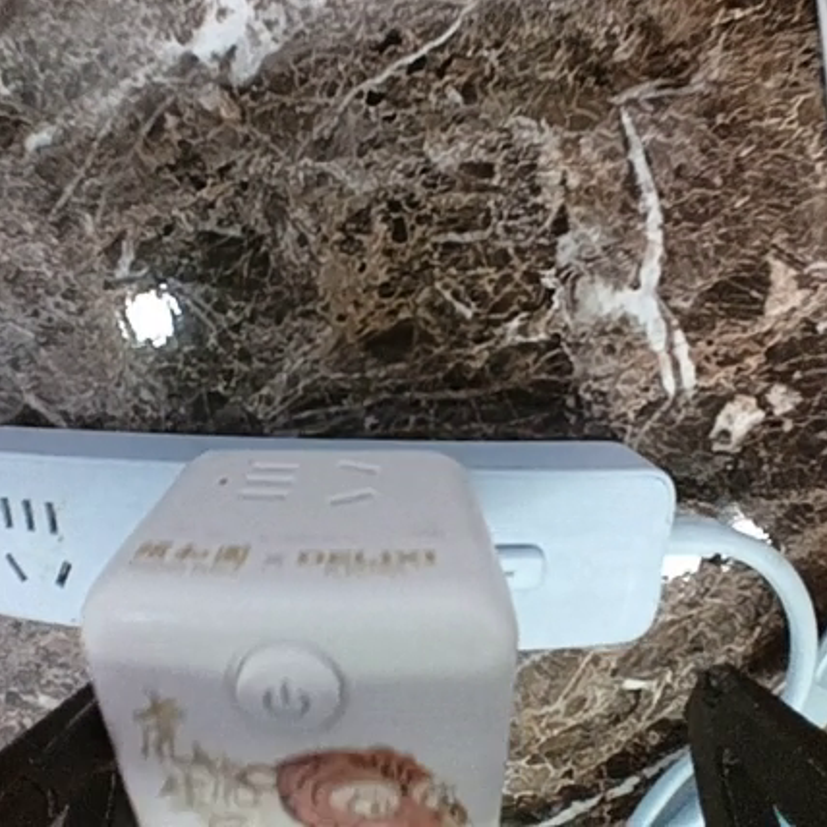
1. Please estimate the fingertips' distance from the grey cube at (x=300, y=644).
About 3.3cm
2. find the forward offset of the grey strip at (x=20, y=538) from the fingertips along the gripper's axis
About 4.2cm
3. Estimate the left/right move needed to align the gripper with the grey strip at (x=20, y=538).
Left 9.3cm
